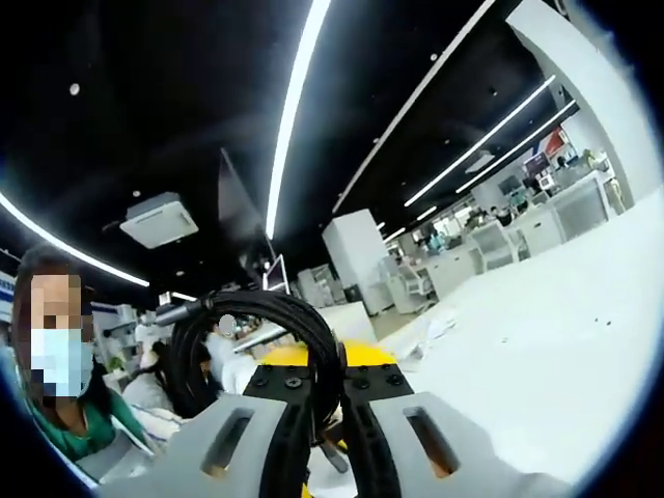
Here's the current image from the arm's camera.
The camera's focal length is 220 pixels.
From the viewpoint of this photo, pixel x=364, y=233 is 504 centimetres away.
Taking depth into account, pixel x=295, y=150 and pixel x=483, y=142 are 394 centimetres apart.
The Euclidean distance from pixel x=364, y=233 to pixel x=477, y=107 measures 366 centimetres.
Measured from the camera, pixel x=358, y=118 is 248 centimetres away.
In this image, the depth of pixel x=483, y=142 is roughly 345 centimetres.
